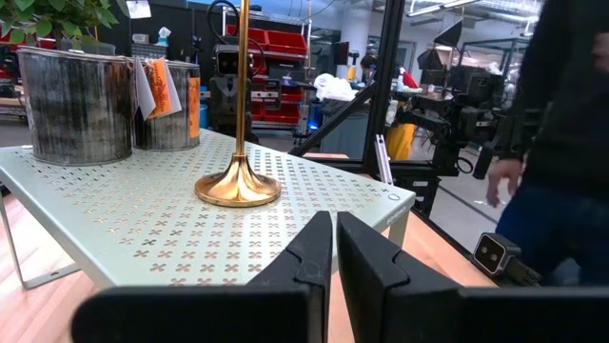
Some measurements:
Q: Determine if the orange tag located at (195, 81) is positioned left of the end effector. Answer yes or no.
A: yes
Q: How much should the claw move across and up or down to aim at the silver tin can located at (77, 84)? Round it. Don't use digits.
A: left: eight inches, up: two inches
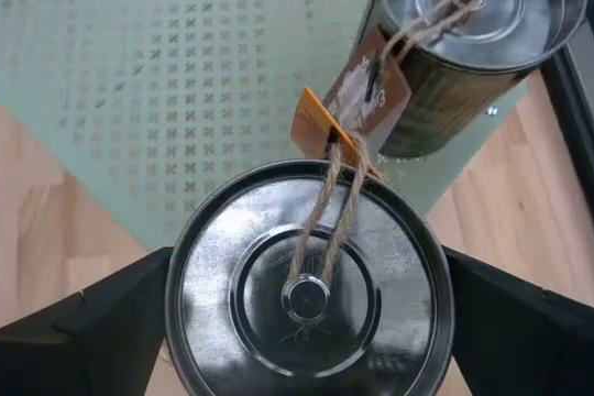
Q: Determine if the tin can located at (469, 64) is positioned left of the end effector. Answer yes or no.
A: no
